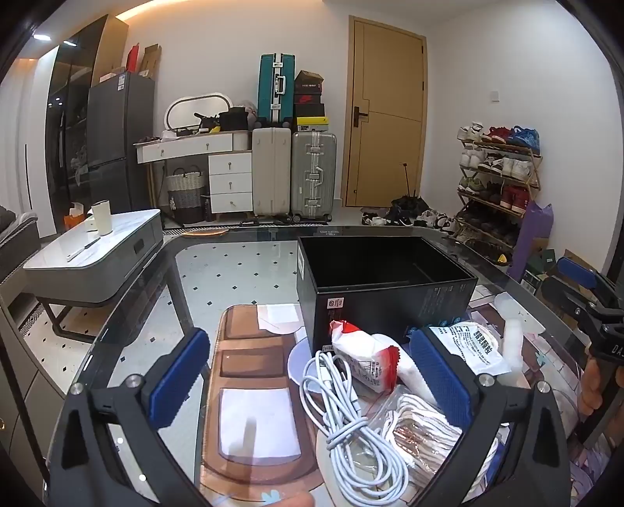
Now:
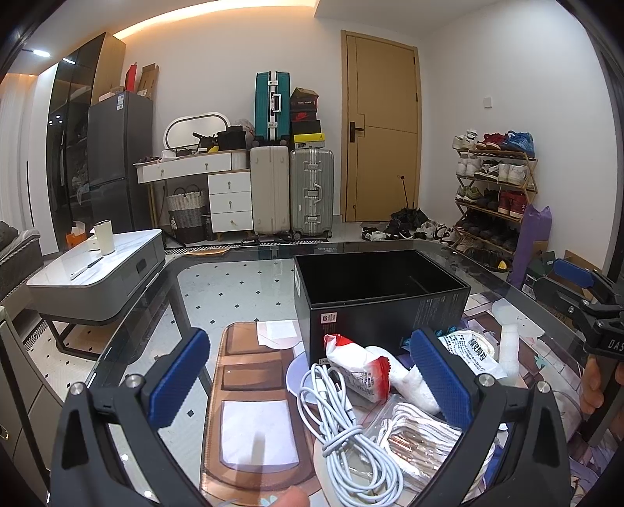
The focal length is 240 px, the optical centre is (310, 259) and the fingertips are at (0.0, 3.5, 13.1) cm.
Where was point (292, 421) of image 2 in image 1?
[294, 410]
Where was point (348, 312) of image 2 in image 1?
[355, 298]
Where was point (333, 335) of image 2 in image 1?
[340, 322]
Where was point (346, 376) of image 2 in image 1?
[352, 365]
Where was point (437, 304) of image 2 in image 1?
[444, 293]
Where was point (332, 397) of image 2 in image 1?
[337, 387]
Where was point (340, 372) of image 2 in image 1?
[345, 360]
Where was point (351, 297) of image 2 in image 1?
[357, 282]
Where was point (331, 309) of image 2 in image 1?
[338, 293]
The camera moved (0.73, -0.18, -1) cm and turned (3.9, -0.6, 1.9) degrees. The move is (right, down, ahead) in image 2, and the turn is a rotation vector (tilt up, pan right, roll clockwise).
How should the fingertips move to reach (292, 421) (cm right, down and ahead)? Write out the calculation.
Match in image 1: (294, 410)
Lens distortion: too large to triangulate
Depth by eye ≈ 15.9 cm
Right of the camera ≈ -1.5 cm
Down from the camera ≈ 12.9 cm
Offset = (right, down, depth) - fingertips = (-1.5, 12.9, 15.9) - (0.0, 3.5, 13.1) = (-1.5, 9.4, 2.8) cm
Between the fingers? no
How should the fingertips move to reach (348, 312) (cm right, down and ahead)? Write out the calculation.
Match in image 1: (355, 298)
Lens distortion: small
With the camera's turn undone = (355, 298) rotated by (-3.9, 0.6, -1.9) degrees = (360, 313)
Disparity in x = 360 - 348 = 12 px
Pixels from centre = 360 - 310 = 50 px
Depth = (focal length · move right - pixels from centre · move ahead) / disparity = (240 · 0.73 - 50 · (-1)) / 12 = (175.2 - (-50)) / 12 = 225.2 / 12 = 18.8 cm
Right of the camera ≈ 3.1 cm
Down from the camera ≈ 4.3 cm
Offset = (right, down, depth) - fingertips = (3.1, 4.3, 18.8) - (0.0, 3.5, 13.1) = (3.1, 0.8, 5.7) cm
Between the fingers? no
